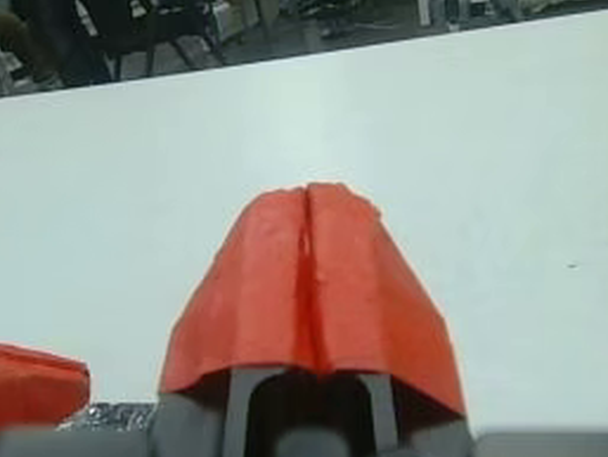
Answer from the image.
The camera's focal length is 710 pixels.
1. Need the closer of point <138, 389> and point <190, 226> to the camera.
Point <138, 389>.
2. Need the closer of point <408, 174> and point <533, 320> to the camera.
Point <533, 320>.
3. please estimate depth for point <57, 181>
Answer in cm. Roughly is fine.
55 cm.
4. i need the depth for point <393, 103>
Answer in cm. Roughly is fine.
57 cm.
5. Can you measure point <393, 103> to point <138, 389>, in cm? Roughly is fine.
37 cm.
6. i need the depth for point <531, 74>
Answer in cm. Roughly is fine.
57 cm.
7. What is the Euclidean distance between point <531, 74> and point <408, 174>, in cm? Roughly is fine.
21 cm.
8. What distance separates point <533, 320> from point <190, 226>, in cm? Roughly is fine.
22 cm.
